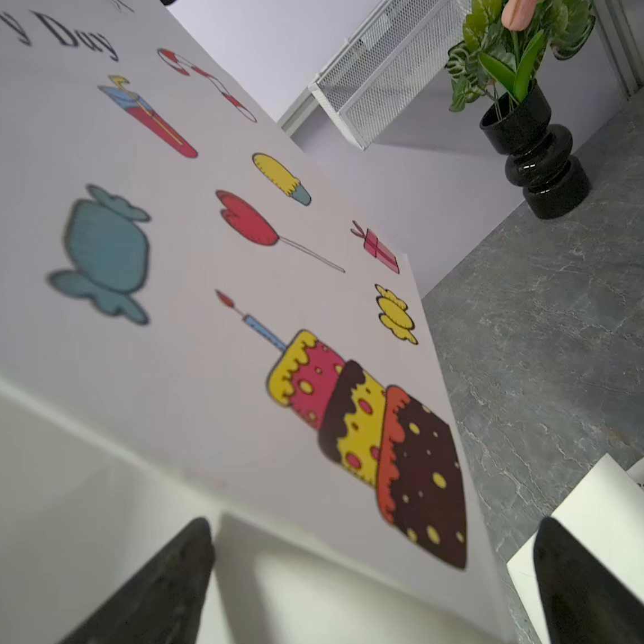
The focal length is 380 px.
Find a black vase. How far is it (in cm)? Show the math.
Location: (544, 169)
Endpoints: (506, 93), (568, 211)
Apparent size = √((568 − 506)² + (211 − 93)²) = 133 px
Physical size ≈ 19.2 cm
Depth = focal length × physical size / apparent size = 380 × 19.2 / 133 = 54.9 cm
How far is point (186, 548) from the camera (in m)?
0.084
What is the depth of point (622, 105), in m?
0.673
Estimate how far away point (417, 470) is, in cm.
10.3
